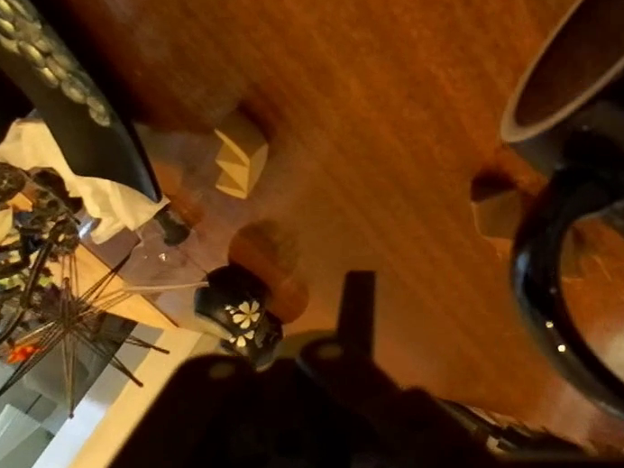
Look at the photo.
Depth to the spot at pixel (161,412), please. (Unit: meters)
0.105 meters
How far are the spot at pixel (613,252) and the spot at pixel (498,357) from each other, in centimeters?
19.7 centimeters
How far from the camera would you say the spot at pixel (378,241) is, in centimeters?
42.9 centimeters
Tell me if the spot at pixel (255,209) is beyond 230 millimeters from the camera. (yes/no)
Yes
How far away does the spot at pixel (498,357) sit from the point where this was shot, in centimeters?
48.2 centimeters
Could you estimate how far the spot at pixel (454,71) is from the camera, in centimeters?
26.2 centimeters
